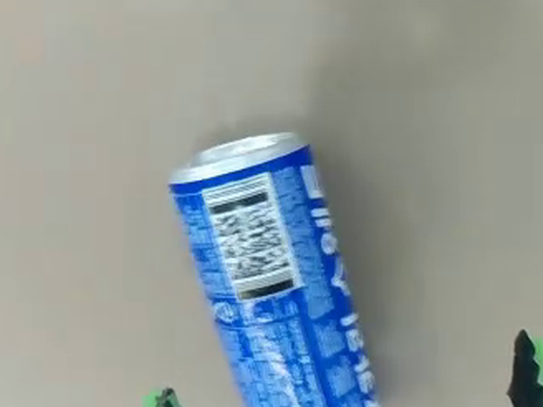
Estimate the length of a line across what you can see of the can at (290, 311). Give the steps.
Real size ≈ 5.1 cm
Edges: (218, 336), (350, 292)
Size in the image = √((350 − 218)² + (336 − 292)²) = 139 px
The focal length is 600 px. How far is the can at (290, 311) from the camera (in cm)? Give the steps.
Distance = focal length × real size ÷ size in the image = 600 × 5.1 ÷ 139 = 22.0 cm
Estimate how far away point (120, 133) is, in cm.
24.8
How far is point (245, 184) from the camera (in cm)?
19.3
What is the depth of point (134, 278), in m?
0.263
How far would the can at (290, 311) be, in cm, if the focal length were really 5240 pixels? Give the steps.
Distance = focal length × real size ÷ size in the image = 5240 × 5.1 ÷ 139 = 192.3 cm
